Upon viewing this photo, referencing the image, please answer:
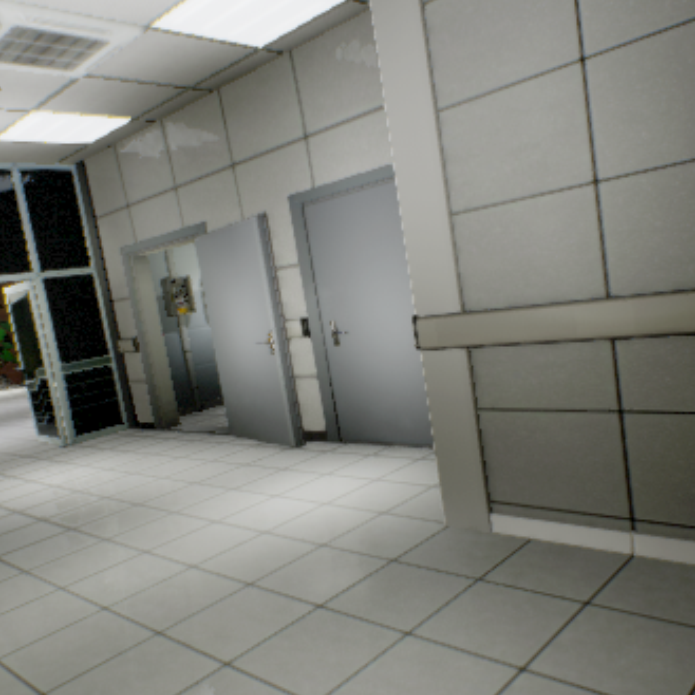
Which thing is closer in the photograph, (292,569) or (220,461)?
(292,569)

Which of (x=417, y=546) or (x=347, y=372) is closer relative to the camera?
(x=417, y=546)

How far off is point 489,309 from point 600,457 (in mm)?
844

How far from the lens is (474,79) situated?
122 inches

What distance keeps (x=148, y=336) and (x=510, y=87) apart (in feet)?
19.3

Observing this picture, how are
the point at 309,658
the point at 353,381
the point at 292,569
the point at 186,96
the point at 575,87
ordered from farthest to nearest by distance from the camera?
1. the point at 186,96
2. the point at 353,381
3. the point at 292,569
4. the point at 575,87
5. the point at 309,658

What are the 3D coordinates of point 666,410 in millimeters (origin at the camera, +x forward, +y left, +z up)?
(2740, -1320, -267)

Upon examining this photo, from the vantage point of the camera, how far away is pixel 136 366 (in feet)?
27.2

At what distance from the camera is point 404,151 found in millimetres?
3399

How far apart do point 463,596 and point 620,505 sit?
0.82 m

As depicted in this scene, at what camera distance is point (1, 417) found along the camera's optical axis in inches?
483

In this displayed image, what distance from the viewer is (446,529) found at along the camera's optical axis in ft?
11.7

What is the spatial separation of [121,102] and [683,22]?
201 inches

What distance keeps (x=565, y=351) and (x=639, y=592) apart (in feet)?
3.44

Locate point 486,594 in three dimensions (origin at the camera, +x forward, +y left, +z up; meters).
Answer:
(2.78, -0.59, -1.04)

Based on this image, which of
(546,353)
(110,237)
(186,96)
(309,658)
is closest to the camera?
(309,658)

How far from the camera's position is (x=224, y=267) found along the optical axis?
638 cm

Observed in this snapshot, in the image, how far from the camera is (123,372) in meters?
8.47

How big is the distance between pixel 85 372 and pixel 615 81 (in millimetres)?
7182

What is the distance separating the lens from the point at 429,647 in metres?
2.45

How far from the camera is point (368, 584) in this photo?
3.06 metres

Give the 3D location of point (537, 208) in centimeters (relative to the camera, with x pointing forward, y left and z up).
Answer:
(299, -85, 61)

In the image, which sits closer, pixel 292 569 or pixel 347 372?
pixel 292 569
